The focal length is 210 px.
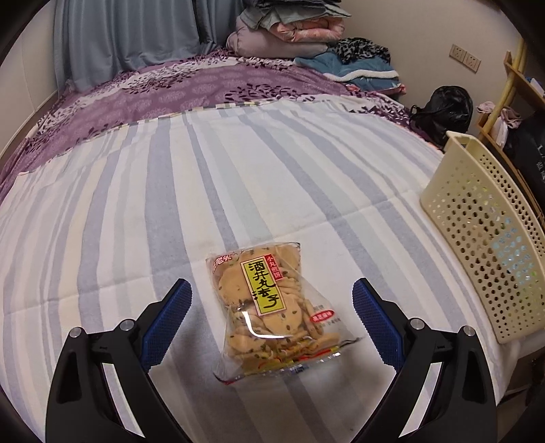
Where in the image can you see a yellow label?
(263, 287)

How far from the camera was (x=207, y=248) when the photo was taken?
166 millimetres

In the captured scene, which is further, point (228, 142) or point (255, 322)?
point (228, 142)

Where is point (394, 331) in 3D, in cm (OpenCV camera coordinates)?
(4.9, 4.3, 6.4)

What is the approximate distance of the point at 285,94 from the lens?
0.618 metres

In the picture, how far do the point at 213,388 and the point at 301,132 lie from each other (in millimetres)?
342

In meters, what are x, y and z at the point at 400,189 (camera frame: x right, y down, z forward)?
(0.172, -0.045, 0.237)

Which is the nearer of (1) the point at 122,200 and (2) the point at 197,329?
(2) the point at 197,329

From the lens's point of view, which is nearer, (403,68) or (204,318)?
(204,318)

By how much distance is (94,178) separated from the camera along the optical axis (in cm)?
22.6

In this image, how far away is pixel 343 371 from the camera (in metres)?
0.114

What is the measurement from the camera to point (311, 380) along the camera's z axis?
11.1 centimetres

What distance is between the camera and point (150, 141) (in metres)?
0.282

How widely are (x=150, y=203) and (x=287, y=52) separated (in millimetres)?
1216

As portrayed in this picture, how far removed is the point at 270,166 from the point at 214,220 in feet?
0.327

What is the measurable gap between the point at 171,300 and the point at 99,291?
0.361 ft

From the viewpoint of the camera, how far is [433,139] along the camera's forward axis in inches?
24.58

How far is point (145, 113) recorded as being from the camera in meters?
0.472
